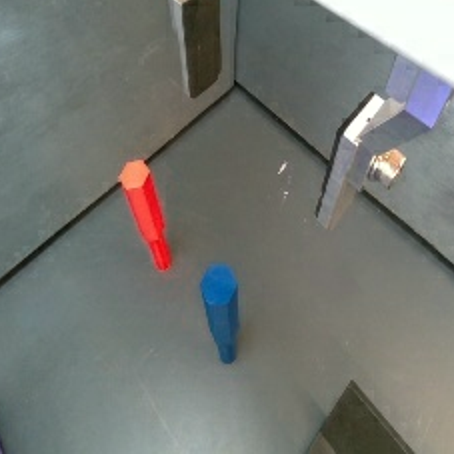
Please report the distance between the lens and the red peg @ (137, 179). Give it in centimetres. 23.1
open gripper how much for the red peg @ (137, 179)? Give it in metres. 0.020
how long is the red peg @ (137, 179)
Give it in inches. 3.8
